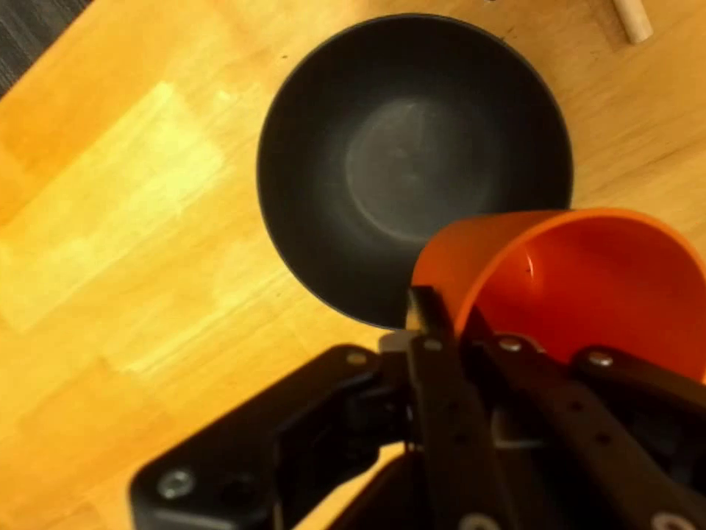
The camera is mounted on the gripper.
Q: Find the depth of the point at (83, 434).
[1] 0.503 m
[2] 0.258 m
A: 1
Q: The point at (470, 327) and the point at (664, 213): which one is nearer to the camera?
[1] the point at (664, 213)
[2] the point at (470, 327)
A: 2
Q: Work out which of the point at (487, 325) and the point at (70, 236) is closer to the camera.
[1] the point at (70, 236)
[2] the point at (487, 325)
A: 2
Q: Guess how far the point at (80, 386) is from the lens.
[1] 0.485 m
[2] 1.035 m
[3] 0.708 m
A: 1
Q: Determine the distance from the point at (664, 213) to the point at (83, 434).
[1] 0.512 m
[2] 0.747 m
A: 1
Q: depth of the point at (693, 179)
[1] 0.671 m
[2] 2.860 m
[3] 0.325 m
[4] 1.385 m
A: 3
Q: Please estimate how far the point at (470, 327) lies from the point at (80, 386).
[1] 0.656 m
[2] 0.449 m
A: 2
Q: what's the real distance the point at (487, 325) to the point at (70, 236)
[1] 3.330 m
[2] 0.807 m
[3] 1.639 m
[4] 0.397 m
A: 4
